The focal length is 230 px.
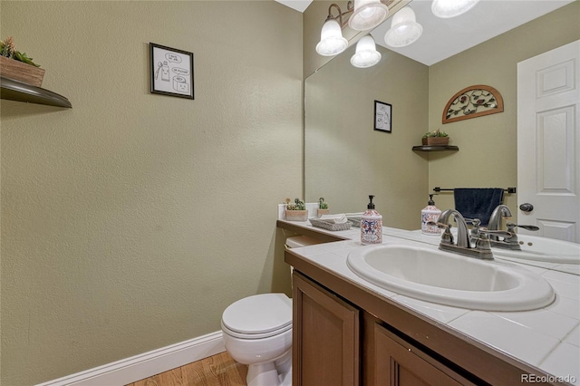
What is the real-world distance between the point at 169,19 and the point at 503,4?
163 cm

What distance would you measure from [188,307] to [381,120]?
161 cm

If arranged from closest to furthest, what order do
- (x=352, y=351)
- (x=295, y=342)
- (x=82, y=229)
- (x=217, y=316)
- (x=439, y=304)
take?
(x=439, y=304) < (x=352, y=351) < (x=295, y=342) < (x=82, y=229) < (x=217, y=316)

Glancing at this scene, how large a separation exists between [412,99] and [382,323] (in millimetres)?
996

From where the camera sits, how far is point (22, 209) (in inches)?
43.2

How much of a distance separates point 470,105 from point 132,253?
1784 mm

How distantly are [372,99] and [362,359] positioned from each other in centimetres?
124

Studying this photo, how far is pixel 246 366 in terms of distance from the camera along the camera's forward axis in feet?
4.69

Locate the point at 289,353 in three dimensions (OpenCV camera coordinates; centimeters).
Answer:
(0, 90, 129)

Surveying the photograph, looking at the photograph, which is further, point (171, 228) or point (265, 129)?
point (265, 129)

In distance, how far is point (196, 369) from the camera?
1395 millimetres

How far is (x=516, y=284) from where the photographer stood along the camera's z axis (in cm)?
58

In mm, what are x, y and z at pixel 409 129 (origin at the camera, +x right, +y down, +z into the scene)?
(572, -307, 1109)

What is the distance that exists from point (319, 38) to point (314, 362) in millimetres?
1944

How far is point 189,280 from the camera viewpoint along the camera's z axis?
146 cm

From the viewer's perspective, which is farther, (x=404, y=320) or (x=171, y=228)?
(x=171, y=228)

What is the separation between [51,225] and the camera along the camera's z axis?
3.77 feet

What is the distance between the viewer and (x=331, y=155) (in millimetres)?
1642

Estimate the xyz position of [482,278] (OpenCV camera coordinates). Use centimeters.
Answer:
(58, 26, 70)

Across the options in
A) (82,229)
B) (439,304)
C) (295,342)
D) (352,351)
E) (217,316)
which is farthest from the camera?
(217,316)

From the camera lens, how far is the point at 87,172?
3.97 feet

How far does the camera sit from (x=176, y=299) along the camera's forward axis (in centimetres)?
142
